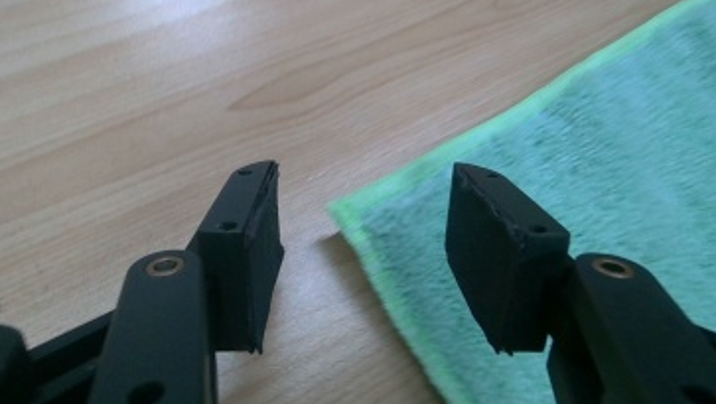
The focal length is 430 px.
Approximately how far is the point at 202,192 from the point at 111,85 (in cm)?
5.3

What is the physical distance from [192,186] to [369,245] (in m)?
0.058

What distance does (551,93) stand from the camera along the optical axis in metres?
0.163

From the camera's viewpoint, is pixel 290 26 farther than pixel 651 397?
Yes

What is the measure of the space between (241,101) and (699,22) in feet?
0.651

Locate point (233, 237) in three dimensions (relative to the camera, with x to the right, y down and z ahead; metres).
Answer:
(-0.022, 0.006, 0.074)

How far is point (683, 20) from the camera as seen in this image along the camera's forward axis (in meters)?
0.192

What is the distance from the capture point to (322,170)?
138mm

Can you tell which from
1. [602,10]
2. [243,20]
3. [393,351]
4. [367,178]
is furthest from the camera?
[602,10]

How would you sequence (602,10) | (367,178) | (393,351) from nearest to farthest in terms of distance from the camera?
(393,351) < (367,178) < (602,10)

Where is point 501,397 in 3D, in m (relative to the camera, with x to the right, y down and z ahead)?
(0.035, 0.048, 0.106)

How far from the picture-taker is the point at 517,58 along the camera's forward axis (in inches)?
6.94

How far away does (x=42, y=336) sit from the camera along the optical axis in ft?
0.340

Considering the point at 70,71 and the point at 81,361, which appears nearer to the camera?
the point at 81,361

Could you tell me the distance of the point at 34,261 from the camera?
11.1 centimetres

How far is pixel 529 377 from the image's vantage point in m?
0.105

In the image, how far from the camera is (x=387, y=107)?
6.06 inches

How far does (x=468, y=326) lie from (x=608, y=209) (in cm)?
7.1

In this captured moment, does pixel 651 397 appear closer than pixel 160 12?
Yes

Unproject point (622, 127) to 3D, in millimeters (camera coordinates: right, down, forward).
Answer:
(97, -27, 161)

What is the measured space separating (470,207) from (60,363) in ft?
0.261

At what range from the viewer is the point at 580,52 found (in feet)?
0.603

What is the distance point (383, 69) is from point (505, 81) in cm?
4.8
